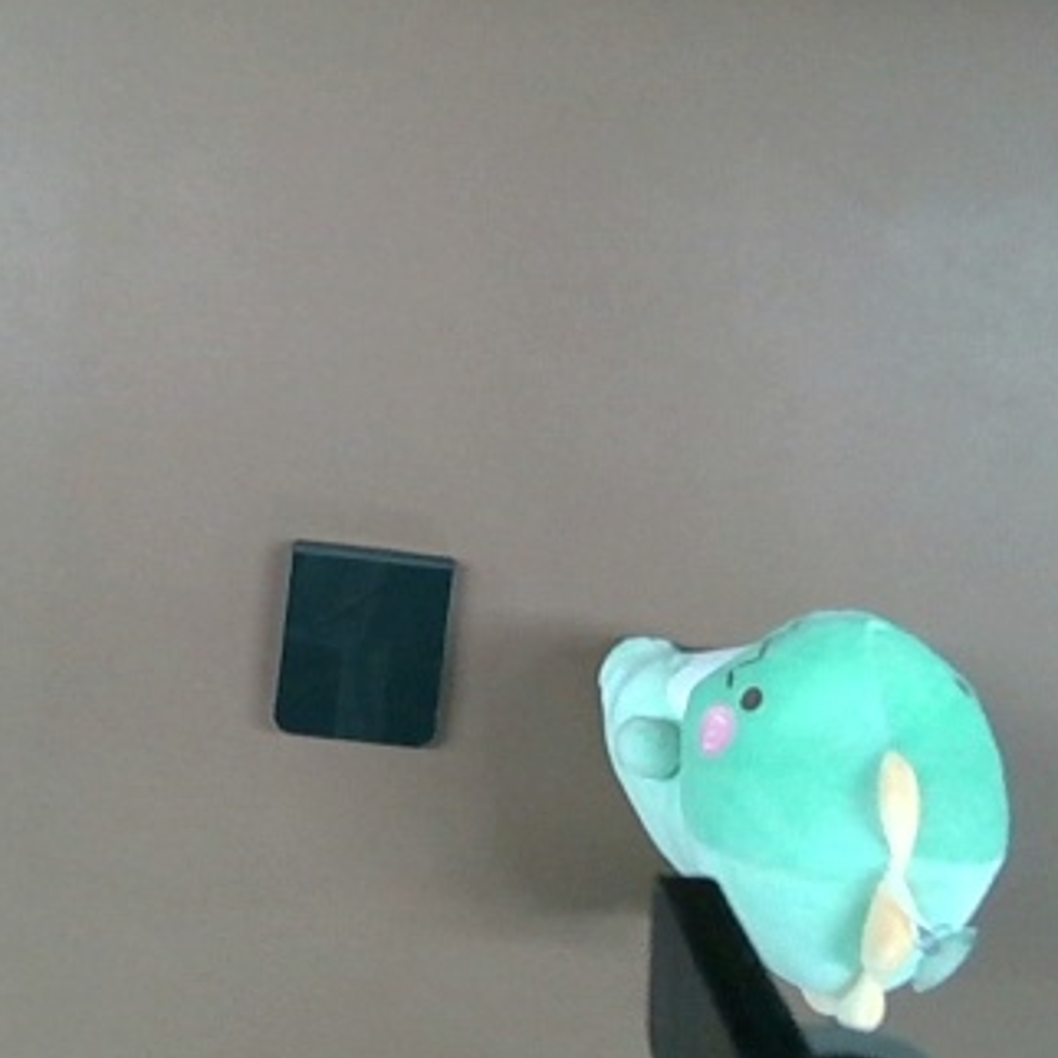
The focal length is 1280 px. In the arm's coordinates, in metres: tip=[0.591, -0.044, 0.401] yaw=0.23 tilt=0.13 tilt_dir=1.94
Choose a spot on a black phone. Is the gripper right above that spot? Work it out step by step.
Black phone: at (366, 642)
Going straight down, the gripper lands at: (357, 585)
Gap right in the picture ≈ 0.003 m
Gap up in the picture ≈ -0.025 m
Picture right, in the arm's axes = (cos(yaw), sin(yaw)) = (cos(0.23), sin(0.23)) = (0.974, 0.228)
Picture up, in the arm's axes = (-sin(yaw), cos(yaw)) = (-0.228, 0.974)
Move = gap right × picture right + gap up × picture up = 0.003 × (0.974, 0.228) + (-0.025) × (-0.228, 0.974) = (0.009, -0.024) m
Target = tip + move = (0.591, -0.044) + (0.009, -0.024) = (0.600, -0.068) m
Length of the move = √(0.009² + (-0.024)²) = 0.026 m
Lined up (within 0.02 m)? 0.026 ≥ 0.02, so no
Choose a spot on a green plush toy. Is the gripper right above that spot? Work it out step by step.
Green plush toy: at (819, 800)
Going straight down, the gripper lands at: (357, 585)
Gap right in the picture ≈ 0.146 m
Gap up in the picture ≈ -0.051 m
Picture right, in the arm's axes = (cos(yaw), sin(yaw)) = (cos(0.23), sin(0.23)) = (0.974, 0.228)
Picture up, in the arm's axes = (-sin(yaw), cos(yaw)) = (-0.228, 0.974)
Move = gap right × picture right + gap up × picture up = 0.146 × (0.974, 0.228) + (-0.051) × (-0.228, 0.974) = (0.154, -0.016) m
Target = tip + move = (0.591, -0.044) + (0.154, -0.016) = (0.745, -0.060) m
Length of the move = √(0.154² + (-0.016)²) = 0.155 m
Lined up (within 0.02 m)? 0.155 ≥ 0.02, so no
